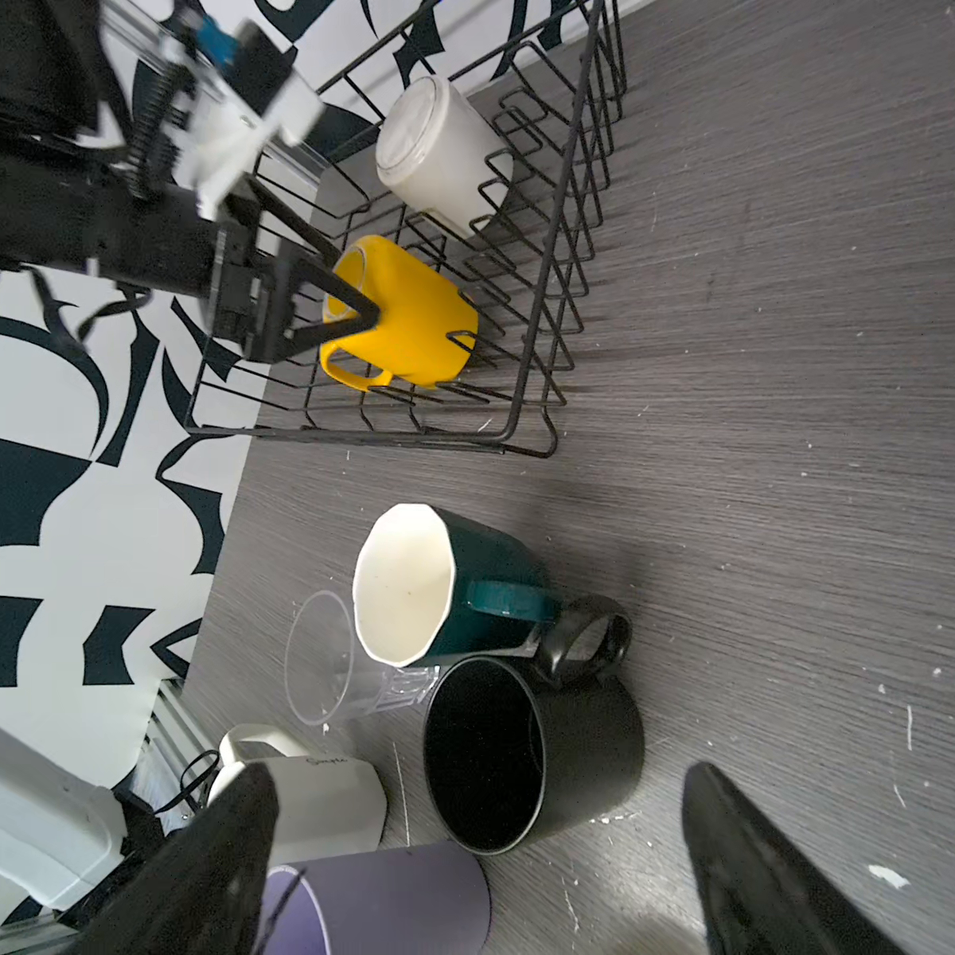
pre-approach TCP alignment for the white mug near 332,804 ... left: 10.9 centimeters, down: 26.5 centimeters
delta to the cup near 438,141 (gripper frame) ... left: 3.9 centimeters, up: 12.0 centimeters, forward: 38.4 centimeters
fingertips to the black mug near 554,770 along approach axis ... 9.6 centimeters
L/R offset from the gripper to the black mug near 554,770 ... right: 2.8 centimeters
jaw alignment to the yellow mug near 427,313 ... left: 4.6 centimeters, up: 1.6 centimeters
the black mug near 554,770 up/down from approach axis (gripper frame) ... down: 12.4 centimeters
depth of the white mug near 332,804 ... 37.2 centimeters
